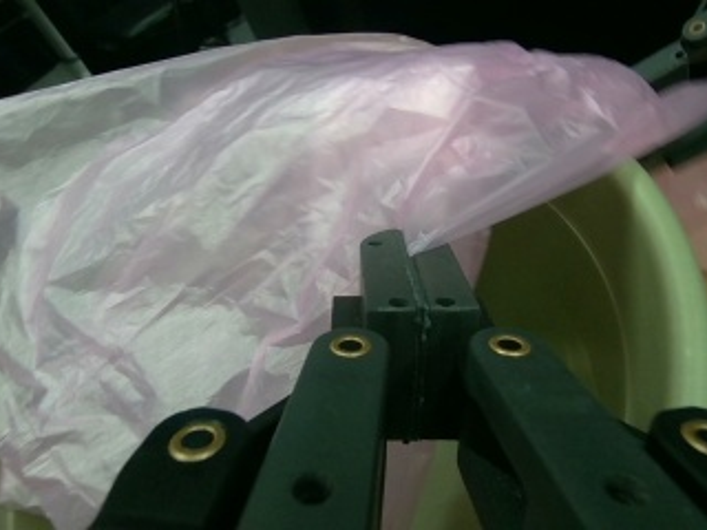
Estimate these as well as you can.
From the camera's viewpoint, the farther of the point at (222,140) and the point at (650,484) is the point at (222,140).
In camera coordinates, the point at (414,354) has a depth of 80 mm.
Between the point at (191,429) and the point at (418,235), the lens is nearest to the point at (191,429).
